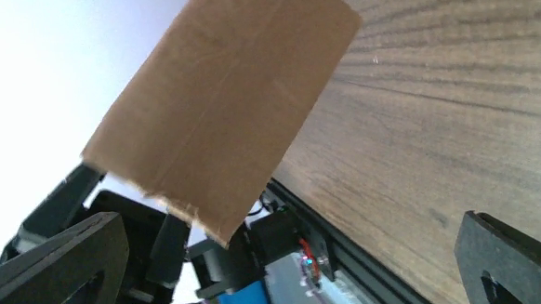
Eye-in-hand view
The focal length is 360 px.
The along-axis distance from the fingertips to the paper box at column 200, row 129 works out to 0.9 inches.
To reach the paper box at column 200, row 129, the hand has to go left.
